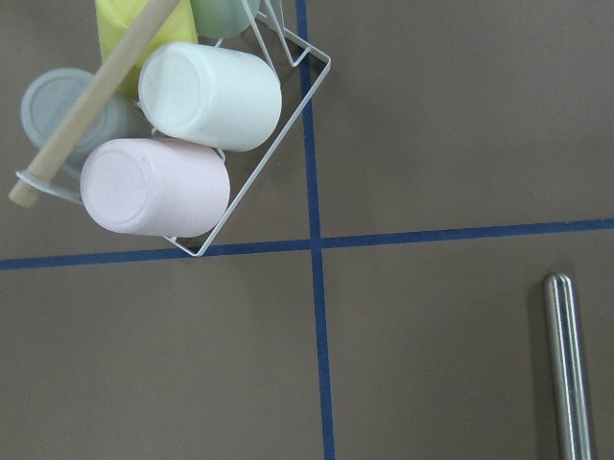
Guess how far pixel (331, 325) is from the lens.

Approx. 0.415 m.

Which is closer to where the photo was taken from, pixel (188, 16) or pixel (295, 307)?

Pixel (188, 16).

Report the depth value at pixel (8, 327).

Approx. 0.425 m.

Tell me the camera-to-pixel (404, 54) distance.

Approx. 0.435 m.

